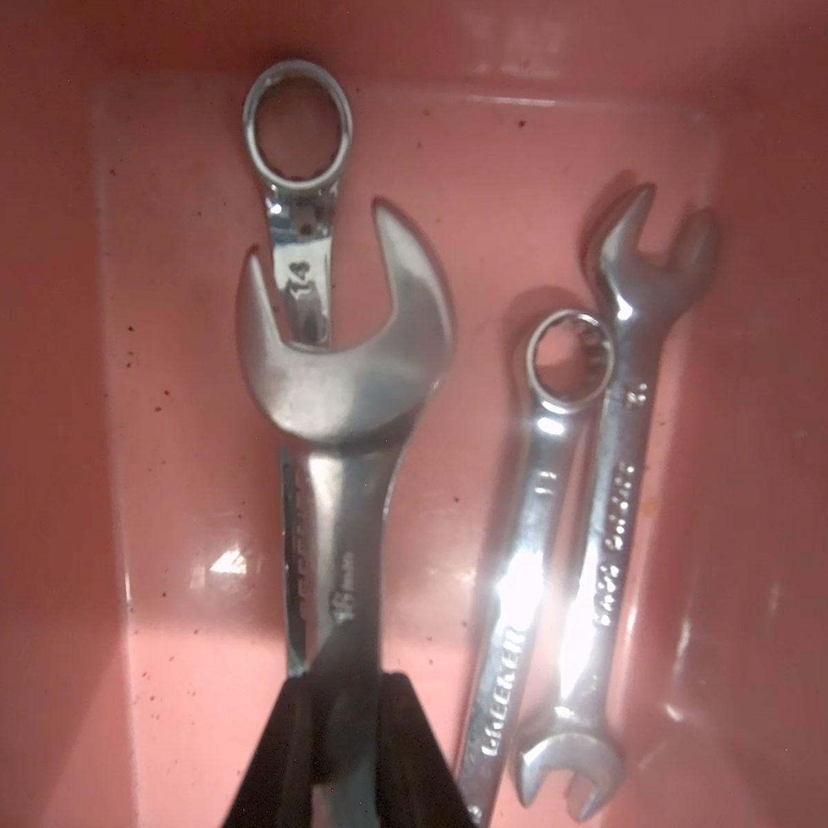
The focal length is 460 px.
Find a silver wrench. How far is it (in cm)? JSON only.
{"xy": [559, 415], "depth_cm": 11.0}
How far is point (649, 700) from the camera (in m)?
0.12
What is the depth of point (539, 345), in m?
0.11
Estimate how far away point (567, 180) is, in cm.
10.1
